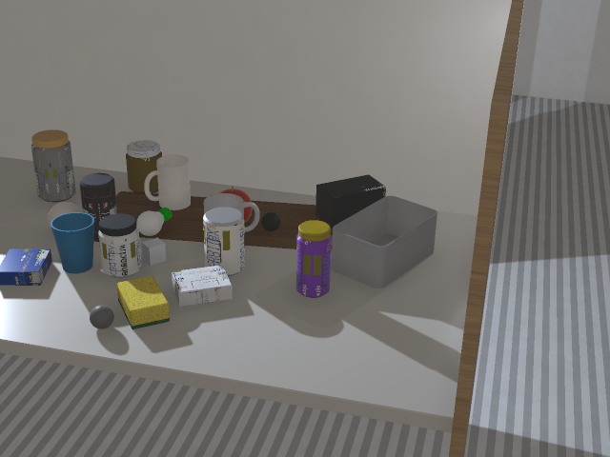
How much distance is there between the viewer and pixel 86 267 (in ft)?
5.25

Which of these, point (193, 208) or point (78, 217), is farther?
point (193, 208)

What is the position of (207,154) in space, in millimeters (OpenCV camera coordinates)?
(-253, -191, 2248)

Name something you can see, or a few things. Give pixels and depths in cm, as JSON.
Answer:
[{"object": "ball", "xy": [101, 317], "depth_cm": 141.6}]

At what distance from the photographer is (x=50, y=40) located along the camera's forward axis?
2.21 meters

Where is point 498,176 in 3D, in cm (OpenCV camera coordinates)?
(23.6, -6.3, 106.2)

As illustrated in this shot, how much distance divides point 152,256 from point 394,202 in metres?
0.48

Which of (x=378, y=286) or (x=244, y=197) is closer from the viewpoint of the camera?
(x=378, y=286)

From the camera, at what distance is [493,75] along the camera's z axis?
1972 mm

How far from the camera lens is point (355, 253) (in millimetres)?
1566

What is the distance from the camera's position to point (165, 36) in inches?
83.90

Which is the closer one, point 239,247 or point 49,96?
point 239,247

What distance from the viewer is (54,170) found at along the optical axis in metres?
1.83

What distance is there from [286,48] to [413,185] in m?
0.45

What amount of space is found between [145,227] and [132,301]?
283mm

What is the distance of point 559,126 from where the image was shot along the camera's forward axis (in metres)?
4.59

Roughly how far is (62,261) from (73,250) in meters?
0.04

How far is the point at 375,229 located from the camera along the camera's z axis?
5.622ft
